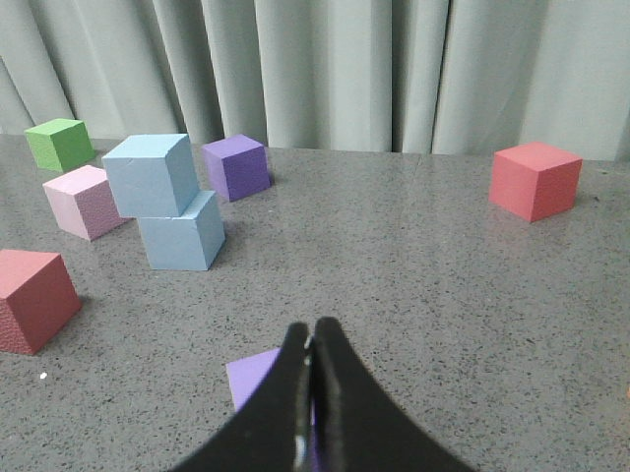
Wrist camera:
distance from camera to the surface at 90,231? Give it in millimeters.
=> 548 millimeters.
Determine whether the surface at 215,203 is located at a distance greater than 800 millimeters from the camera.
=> No.
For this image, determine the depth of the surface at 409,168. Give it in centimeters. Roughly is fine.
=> 65 centimeters.
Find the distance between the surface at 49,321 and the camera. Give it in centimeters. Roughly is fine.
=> 41 centimeters.
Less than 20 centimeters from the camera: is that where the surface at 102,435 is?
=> No.
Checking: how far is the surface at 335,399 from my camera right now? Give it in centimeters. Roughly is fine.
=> 8 centimeters.
